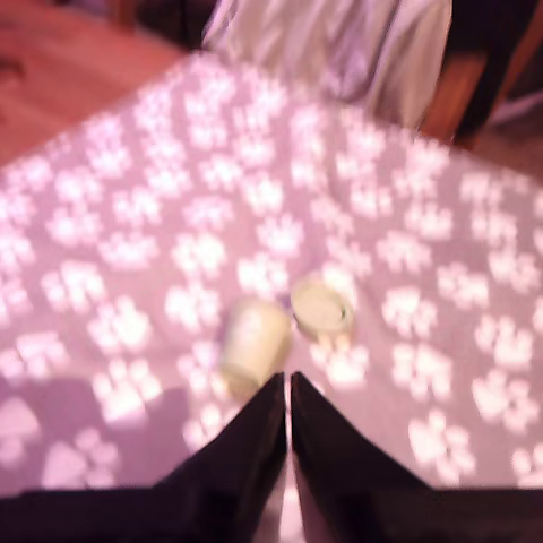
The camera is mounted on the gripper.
Need the cup near (256,345)'s length. -> 2 inches
3 inches of clearance, enough for the cup near (256,345)? (Y/N) -> Y
Let me know the depth of the paw-print cloth. -> 12 inches
